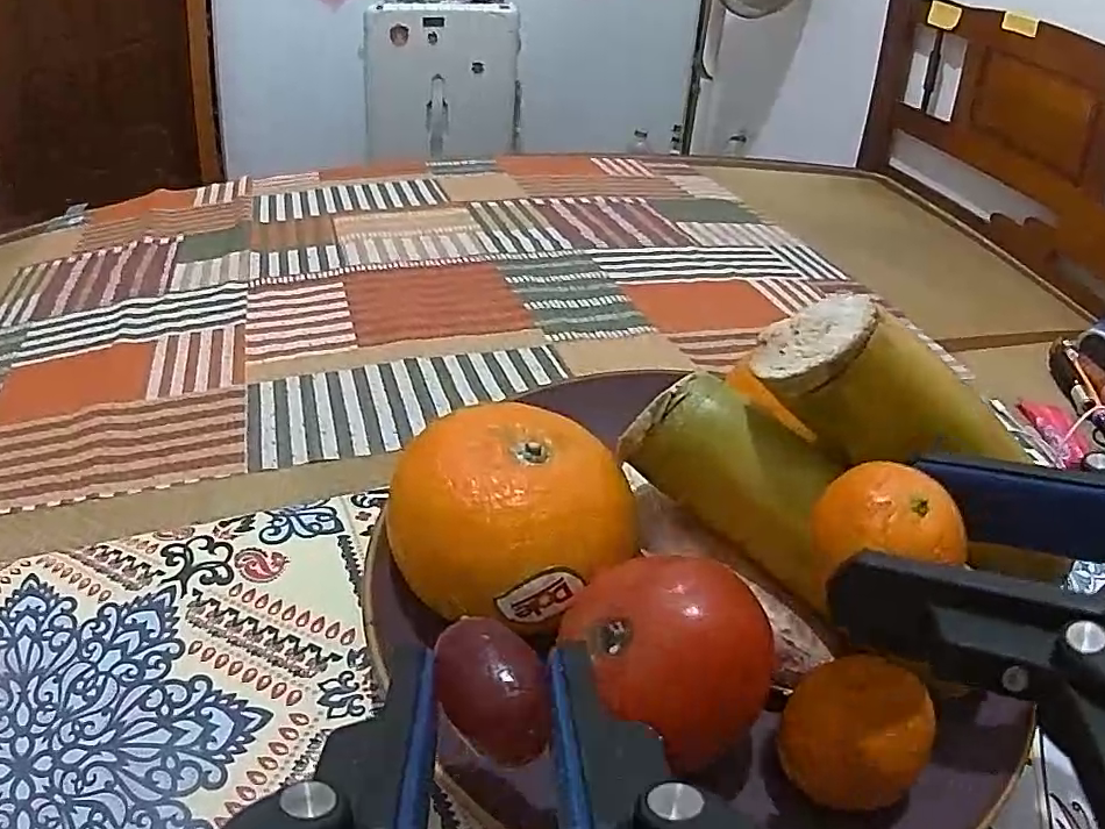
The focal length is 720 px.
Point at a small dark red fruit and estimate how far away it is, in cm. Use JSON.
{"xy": [491, 723], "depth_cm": 11.1}
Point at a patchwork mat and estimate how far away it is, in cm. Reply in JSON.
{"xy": [311, 328], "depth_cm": 70.0}
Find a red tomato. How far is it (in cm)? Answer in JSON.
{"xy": [683, 654], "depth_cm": 13.1}
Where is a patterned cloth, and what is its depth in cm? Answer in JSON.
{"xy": [55, 700], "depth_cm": 17.3}
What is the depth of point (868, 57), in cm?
135.5
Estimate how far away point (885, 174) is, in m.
1.415
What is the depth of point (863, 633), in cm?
11.2
